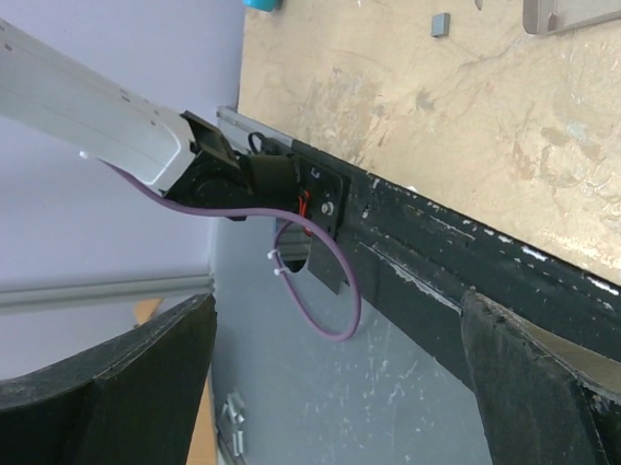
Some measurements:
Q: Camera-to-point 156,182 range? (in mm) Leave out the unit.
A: 422
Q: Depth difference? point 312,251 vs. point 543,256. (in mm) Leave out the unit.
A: 238
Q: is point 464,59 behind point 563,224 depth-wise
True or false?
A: True
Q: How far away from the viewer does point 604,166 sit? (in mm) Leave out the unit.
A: 246
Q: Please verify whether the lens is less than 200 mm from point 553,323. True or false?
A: False
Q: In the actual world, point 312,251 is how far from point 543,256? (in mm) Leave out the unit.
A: 275
